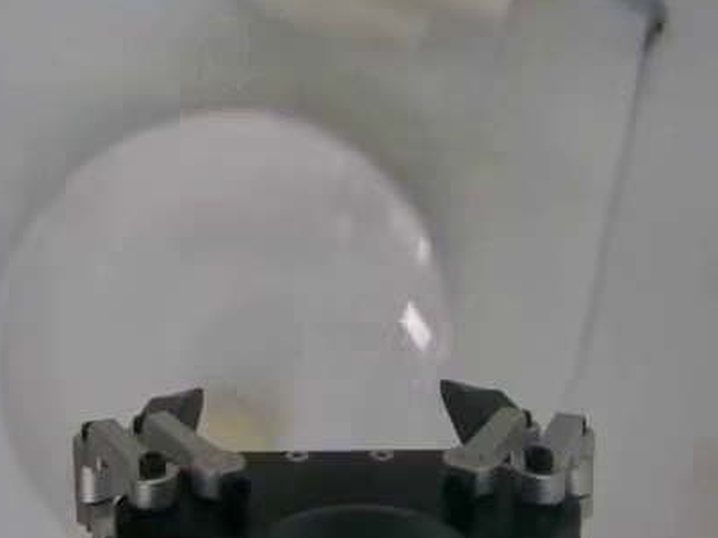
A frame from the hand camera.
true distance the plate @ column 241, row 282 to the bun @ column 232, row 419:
9.6 cm.
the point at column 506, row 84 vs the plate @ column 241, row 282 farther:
The point at column 506, row 84.
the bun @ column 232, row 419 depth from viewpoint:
40.6 cm.
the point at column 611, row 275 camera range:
53.5 cm.
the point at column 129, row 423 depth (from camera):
37.5 cm.
